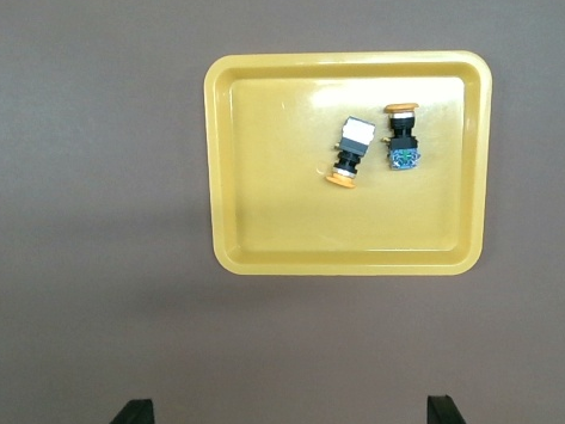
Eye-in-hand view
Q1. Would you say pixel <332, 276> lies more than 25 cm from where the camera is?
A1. Yes.

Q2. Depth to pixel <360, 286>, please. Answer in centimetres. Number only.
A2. 59.5

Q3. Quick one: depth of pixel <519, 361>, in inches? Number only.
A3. 22.9

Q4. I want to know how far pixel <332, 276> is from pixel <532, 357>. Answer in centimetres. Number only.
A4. 28.9

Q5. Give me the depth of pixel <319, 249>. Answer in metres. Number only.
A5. 0.597

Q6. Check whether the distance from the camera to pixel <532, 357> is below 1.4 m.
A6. Yes.

